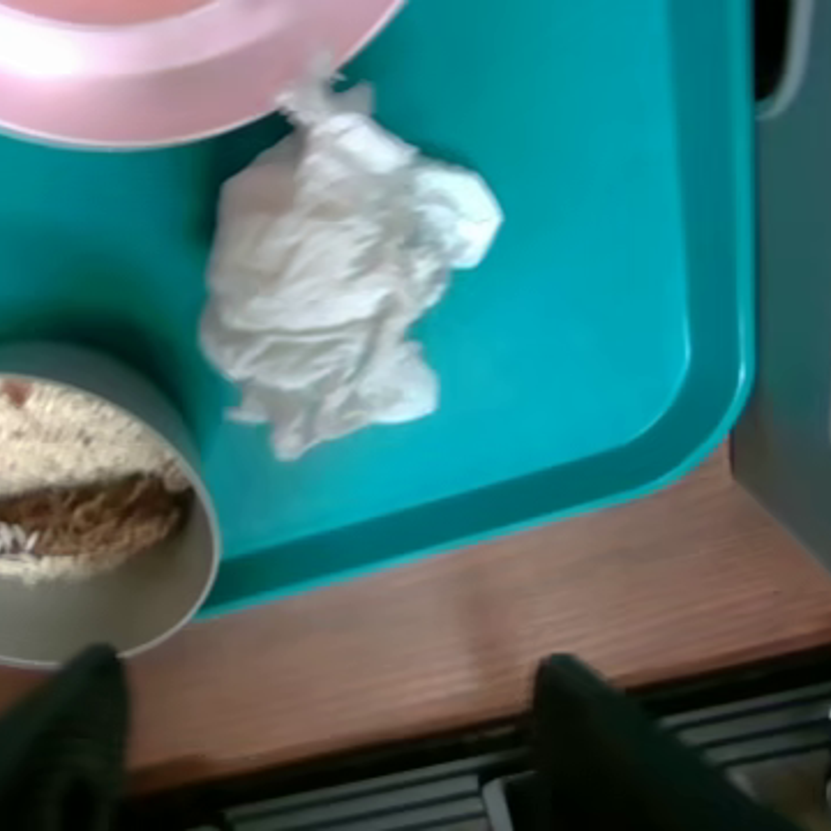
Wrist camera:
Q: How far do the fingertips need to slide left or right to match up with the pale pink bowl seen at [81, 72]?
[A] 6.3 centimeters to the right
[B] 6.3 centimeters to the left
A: [B] 6.3 centimeters to the left
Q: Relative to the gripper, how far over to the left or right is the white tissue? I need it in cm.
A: 0.6 centimeters to the right
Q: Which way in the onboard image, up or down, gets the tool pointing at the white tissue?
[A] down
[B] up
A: [B] up
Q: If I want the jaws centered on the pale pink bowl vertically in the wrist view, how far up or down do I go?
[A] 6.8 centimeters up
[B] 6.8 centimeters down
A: [A] 6.8 centimeters up
